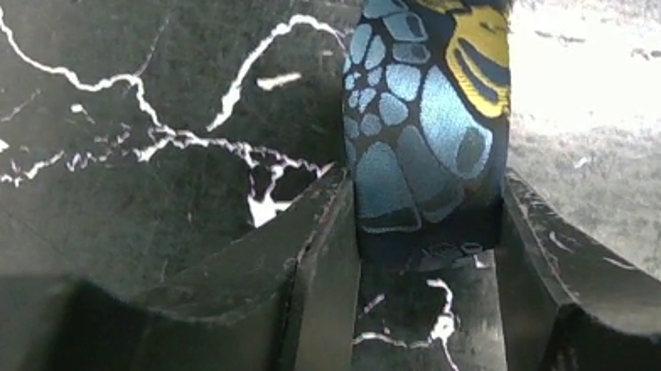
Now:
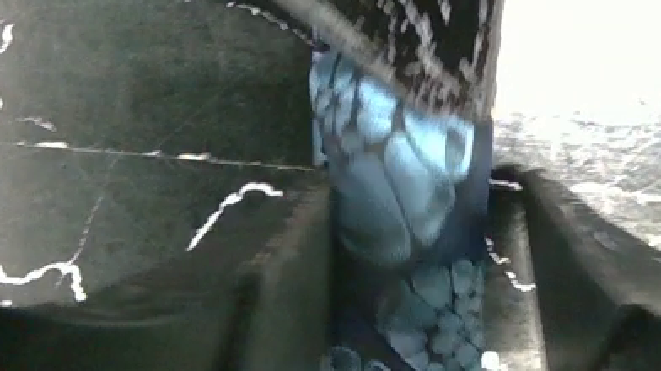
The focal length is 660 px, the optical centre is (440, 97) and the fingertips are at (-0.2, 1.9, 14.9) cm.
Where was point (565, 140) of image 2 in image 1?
[582, 1]
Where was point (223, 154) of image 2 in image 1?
out of view
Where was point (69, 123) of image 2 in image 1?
out of view
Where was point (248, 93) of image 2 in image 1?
out of view
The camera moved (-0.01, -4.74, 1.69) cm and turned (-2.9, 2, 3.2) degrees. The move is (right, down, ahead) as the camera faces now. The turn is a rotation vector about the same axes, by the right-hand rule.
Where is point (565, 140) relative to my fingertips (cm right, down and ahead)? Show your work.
In image 1: (582, 1)
Lens distortion: small
Without the rotation = (582, 1) rotated by (2.9, -2, -3.2) degrees = (553, -40)
Disparity in y = -40 - 140 = -180 px
Pixels from centre = -40 - 97 = -137 px
Depth = (focal length * move down - pixels from centre * move ahead) / disparity = (660 * (-4.74) - (-137) * 1.69) / (-180) = (-3128.4 - (-231.53)) / (-180) = -2896.87 / (-180) = 16.1 cm
Right of the camera = (x - centre x) * depth / focal length = (565 - 440) * 16.1 / 660 = 3.0 cm
Down from the camera = (y - centre y) * depth / focal length = (140 - 97) * 16.1 / 660 = 1.0 cm
From the fingertips = (right, down, depth) - fingertips = (3.0, 1.0, 16.1) - (-0.2, 1.9, 14.9) = (3.2, -0.9, 1.2) cm
Between the fingers? maybe
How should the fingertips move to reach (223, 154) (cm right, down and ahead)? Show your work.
In image 1: out of view, so can't triangulate
Depth ~ 15.1 cm
Right of the camera = (x - centre x) * depth / focal length = (223 - 440) * 15.1 / 660 = -5.0 cm
Down from the camera = (y - centre y) * depth / focal length = (154 - 97) * 15.1 / 660 = 1.3 cm
From the fingertips = (right, down, depth) - fingertips = (-5.0, 1.3, 15.1) - (-0.2, 1.9, 14.9) = (-4.8, -0.6, 0.2) cm
Between the fingers? maybe
